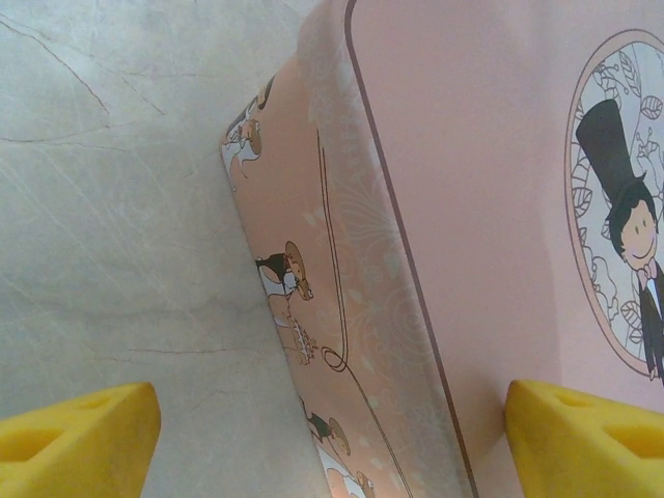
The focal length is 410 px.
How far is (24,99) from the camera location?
4.80 inches

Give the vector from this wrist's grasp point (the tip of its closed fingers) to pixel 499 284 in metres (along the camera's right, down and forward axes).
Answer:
(0.040, -0.027, 0.002)

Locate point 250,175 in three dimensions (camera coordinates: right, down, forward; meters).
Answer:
(-0.024, -0.024, 0.130)

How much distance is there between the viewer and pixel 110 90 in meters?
0.134

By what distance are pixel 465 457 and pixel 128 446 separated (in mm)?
70

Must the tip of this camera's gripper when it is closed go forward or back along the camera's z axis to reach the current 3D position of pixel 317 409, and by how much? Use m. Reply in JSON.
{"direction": "forward", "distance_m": 0.052}

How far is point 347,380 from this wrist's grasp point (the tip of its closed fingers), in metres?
0.024

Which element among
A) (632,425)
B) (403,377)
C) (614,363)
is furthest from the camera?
(614,363)

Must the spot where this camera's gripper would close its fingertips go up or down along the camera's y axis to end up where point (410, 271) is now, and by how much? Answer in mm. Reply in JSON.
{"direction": "up", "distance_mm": 31}

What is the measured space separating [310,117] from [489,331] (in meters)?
0.063

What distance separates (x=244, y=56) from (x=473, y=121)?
0.339ft

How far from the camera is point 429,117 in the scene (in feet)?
0.286

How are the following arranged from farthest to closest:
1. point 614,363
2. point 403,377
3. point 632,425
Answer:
point 614,363
point 403,377
point 632,425

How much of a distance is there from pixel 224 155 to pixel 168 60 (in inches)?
1.53

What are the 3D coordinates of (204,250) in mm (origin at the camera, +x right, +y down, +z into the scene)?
(-43, 0, 146)

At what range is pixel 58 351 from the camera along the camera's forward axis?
122 mm

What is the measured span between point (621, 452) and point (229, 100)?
0.152 meters

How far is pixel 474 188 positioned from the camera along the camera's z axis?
0.304 feet

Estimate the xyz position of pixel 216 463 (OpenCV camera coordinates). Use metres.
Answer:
(-0.039, 0.075, 0.143)

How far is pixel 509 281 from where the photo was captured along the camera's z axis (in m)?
0.097

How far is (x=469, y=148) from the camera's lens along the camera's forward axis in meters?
0.093

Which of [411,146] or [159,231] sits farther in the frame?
[159,231]

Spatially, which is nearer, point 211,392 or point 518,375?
point 518,375

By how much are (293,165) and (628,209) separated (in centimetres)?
10.7

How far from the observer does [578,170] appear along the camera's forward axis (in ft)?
0.376

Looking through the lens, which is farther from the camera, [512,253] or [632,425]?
[512,253]

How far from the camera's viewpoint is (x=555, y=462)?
0.074 meters
